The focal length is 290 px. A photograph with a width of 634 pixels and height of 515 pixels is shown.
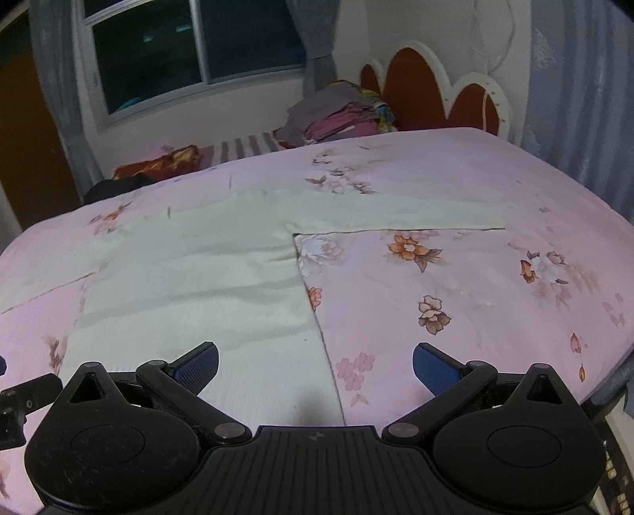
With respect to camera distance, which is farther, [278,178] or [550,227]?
[278,178]

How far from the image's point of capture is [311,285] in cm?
39.5

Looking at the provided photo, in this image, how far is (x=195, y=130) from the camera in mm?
1894

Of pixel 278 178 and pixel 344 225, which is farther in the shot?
pixel 278 178

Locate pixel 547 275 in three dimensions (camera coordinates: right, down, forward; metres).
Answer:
(0.360, 0.001, 0.356)

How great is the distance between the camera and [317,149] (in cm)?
79.2

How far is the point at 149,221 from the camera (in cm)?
57.4

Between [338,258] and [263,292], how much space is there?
12.2 centimetres

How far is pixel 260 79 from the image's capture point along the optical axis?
181.8cm

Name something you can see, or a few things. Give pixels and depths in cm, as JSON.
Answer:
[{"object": "sheet", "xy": [456, 298], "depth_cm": 35.3}]

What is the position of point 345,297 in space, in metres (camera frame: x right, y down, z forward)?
(0.036, 0.029, 0.371)

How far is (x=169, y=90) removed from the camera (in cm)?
169.2

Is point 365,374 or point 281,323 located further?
point 281,323

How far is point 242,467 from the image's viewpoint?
0.149 ft

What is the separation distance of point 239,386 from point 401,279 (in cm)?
24.6

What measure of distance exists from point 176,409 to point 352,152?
798 millimetres

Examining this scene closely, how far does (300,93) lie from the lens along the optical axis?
195.3 cm

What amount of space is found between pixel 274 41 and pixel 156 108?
101.1 centimetres
